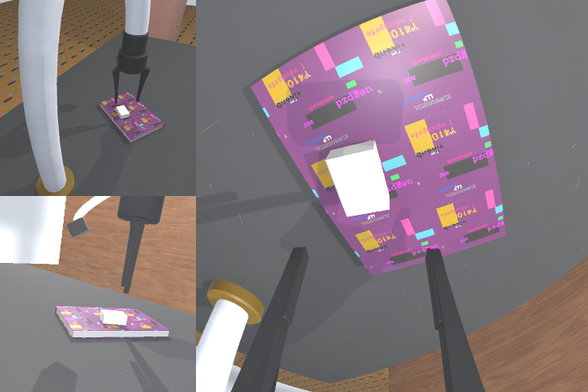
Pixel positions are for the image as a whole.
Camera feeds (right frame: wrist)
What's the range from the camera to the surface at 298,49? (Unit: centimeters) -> 12.9cm
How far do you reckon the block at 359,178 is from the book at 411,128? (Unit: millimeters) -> 45mm
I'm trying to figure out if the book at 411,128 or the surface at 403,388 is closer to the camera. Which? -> The book at 411,128
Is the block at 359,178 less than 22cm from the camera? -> Yes
